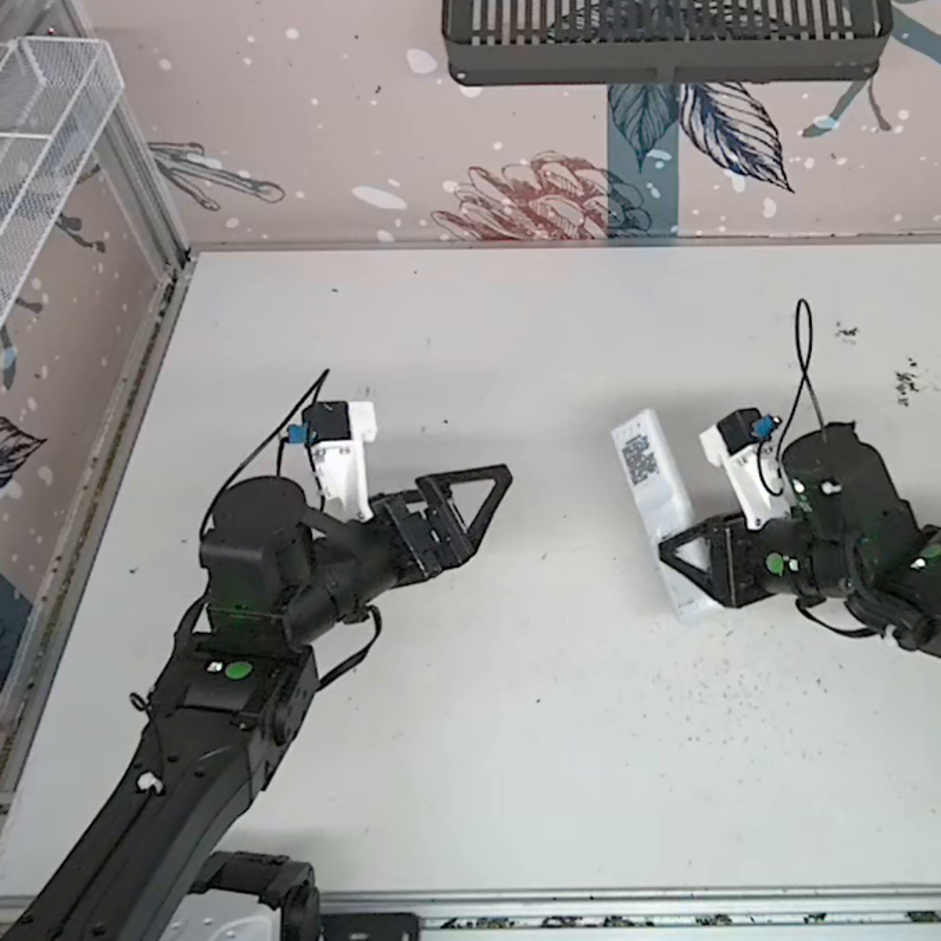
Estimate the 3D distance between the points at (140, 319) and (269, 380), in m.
0.25
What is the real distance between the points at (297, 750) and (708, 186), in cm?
82.4
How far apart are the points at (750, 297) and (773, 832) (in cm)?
59.1
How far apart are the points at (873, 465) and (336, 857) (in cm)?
53.5
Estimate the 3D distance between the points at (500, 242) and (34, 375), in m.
0.55
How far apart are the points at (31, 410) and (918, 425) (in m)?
0.91
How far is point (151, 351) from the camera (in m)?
1.23
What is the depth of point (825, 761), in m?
0.85
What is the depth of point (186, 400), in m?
1.12
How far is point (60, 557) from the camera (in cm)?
104.5
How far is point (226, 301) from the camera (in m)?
1.22
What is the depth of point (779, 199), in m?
1.25
